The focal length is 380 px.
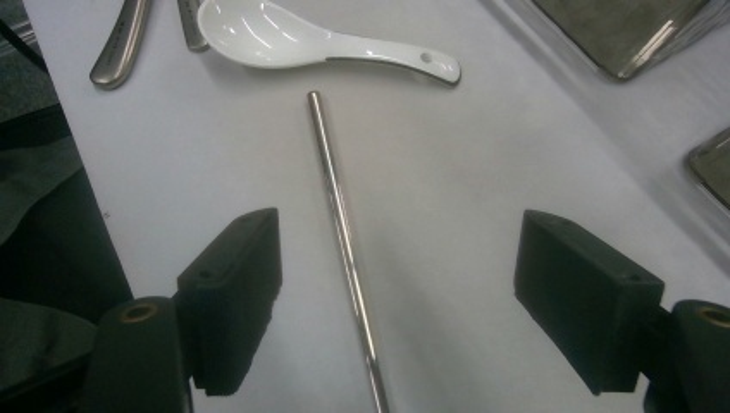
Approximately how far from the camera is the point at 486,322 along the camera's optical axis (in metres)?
0.15

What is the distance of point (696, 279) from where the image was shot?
0.16 meters

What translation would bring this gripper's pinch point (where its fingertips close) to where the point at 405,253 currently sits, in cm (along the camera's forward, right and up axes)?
(5.3, 0.9, -1.4)

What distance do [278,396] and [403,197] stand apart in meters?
0.10

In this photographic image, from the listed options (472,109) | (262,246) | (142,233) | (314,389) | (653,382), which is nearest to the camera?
(653,382)

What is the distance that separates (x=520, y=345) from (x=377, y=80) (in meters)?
0.14

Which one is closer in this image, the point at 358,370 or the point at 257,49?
the point at 358,370

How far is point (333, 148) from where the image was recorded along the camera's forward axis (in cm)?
18.4

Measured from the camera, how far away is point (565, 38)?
205 mm

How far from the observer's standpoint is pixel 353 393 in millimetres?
147

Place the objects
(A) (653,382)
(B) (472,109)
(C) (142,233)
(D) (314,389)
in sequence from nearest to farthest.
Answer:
(A) (653,382) → (D) (314,389) → (C) (142,233) → (B) (472,109)

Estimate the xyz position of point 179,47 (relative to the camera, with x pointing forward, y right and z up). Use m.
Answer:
(0.207, -0.103, 0.089)

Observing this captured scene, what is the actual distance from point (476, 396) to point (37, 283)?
245 mm

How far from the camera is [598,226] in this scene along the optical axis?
0.553ft

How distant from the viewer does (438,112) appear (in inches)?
7.49

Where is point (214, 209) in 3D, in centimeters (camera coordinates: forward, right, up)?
(17.4, -7.0, -0.1)

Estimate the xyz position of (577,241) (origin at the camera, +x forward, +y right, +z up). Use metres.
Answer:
(0.080, 0.046, -0.008)

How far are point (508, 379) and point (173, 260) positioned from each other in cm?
15.0

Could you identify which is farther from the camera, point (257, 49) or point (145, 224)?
point (257, 49)

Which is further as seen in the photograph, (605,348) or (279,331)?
(279,331)

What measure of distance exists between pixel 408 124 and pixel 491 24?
0.08m

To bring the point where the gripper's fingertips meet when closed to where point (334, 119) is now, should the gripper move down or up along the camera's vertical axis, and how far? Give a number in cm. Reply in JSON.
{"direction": "up", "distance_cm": 5.1}

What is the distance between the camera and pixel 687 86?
194 mm

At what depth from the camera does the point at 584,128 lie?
18.6 centimetres

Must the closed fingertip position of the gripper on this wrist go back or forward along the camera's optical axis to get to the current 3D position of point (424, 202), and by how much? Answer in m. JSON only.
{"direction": "forward", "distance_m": 0.062}

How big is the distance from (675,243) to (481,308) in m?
0.09

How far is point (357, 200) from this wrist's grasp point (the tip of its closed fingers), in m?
0.06
